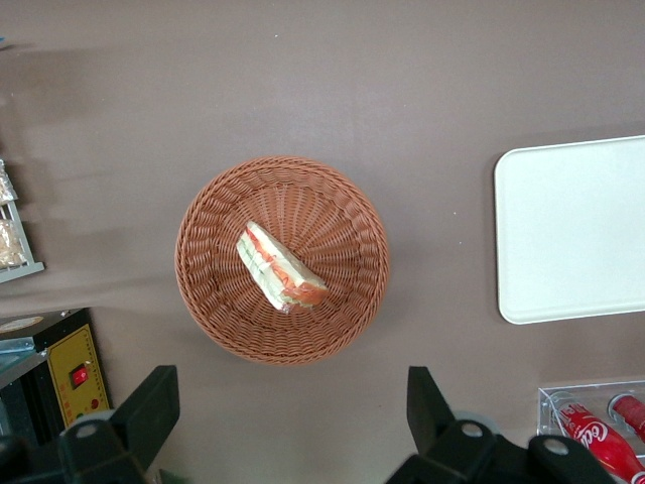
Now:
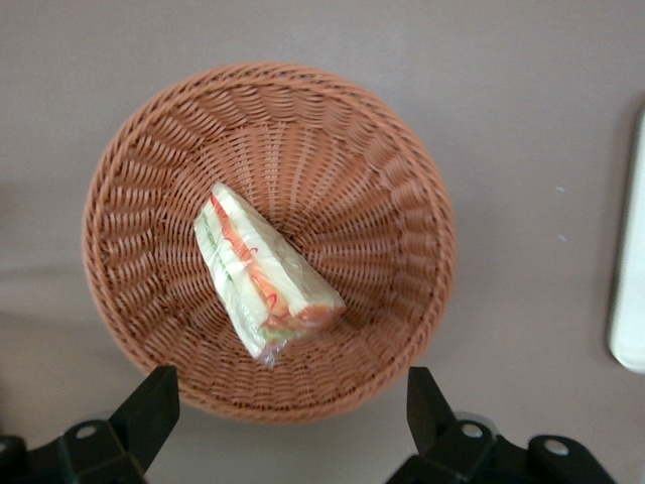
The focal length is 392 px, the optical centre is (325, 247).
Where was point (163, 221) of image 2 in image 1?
[217, 245]
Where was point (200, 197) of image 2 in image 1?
[239, 230]
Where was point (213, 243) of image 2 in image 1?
[249, 255]
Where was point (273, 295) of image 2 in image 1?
[286, 278]
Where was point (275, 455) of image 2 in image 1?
[290, 398]
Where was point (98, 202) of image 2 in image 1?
[184, 235]
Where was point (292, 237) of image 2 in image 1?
[294, 250]
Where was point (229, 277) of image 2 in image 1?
[261, 272]
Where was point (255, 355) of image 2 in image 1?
[279, 308]
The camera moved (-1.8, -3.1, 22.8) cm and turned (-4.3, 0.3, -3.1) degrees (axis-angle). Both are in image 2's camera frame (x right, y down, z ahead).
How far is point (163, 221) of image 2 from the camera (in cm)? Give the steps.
Match in image 1: (217, 245)
Lens distortion: small
Corrected for the turn = (217, 245) rotated by (4.3, -0.3, 3.1) degrees = (215, 210)
Disparity in x = 215 - 163 = 52 px
Pixels from centre = 215 - 325 = -110 px
Depth = (focal length * move right - pixels from centre * move ahead) / disparity = (392 * (-1.8) - (-110) * 22.8) / 52 = (-705.6 - (-2508)) / 52 = 1802.4 / 52 = 34.7 cm
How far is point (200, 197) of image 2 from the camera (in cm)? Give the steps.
Match in image 1: (239, 230)
Lens distortion: small
Corrected for the turn = (239, 230) rotated by (4.3, -0.3, 3.1) degrees = (238, 196)
Disparity in x = 238 - 200 = 38 px
Pixels from centre = 238 - 325 = -87 px
Depth = (focal length * move right - pixels from centre * move ahead) / disparity = (392 * (-1.8) - (-87) * 22.8) / 38 = (-705.6 - (-1983.6)) / 38 = 1278 / 38 = 33.6 cm
